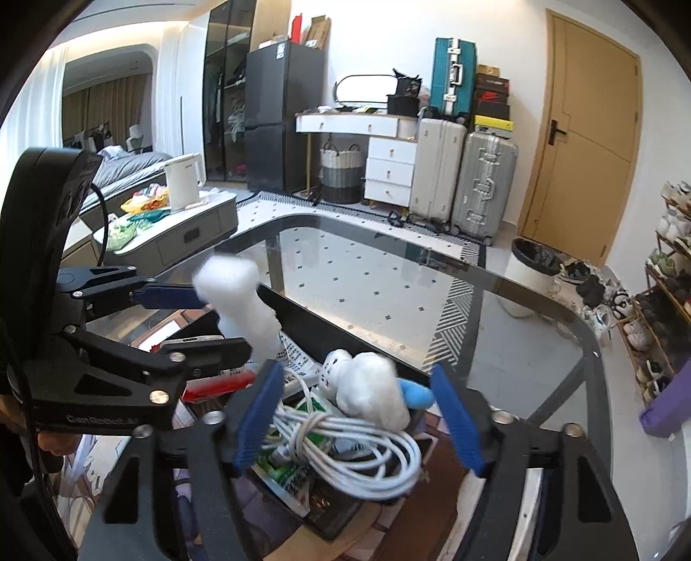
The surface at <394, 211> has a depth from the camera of 71 inches.
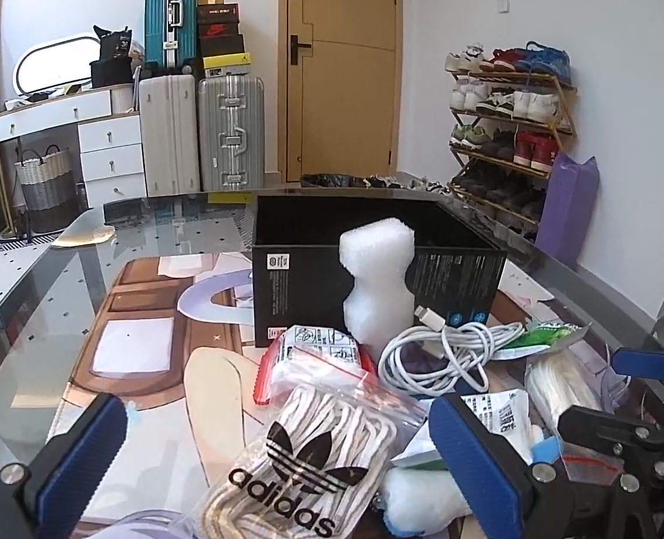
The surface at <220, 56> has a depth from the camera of 64 inches.
